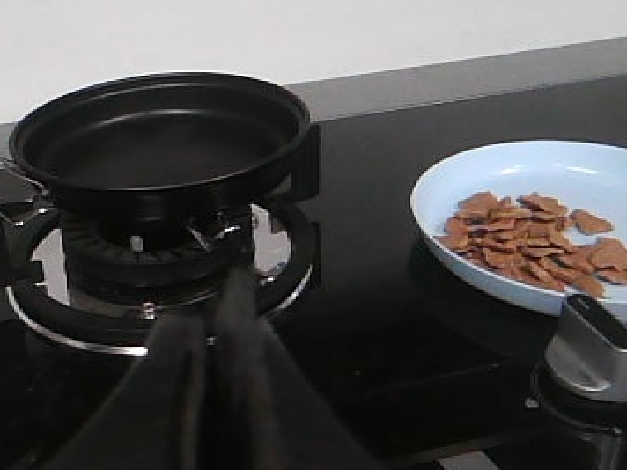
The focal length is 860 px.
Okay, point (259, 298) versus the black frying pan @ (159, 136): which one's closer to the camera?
point (259, 298)
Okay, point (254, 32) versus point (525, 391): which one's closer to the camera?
point (525, 391)
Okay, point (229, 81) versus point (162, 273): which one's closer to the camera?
point (162, 273)
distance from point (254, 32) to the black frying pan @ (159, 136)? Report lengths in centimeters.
25.1
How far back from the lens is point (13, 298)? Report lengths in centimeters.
46.5
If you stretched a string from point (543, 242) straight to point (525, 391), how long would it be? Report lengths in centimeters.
10.9
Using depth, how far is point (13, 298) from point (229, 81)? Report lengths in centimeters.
18.4
